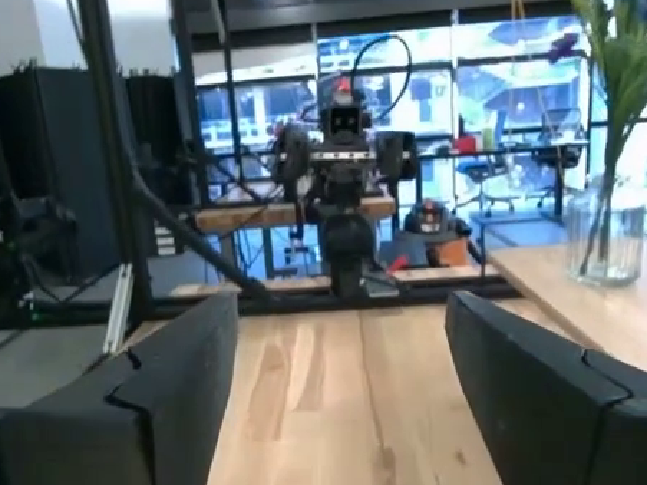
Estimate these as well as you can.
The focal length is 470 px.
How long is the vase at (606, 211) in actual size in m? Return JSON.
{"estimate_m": 0.095}
